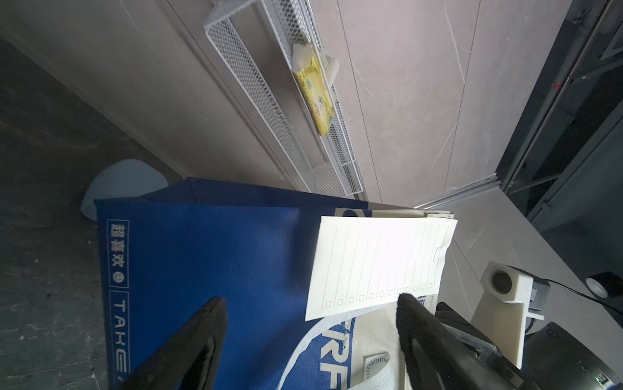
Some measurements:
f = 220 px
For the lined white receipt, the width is 70 mm.
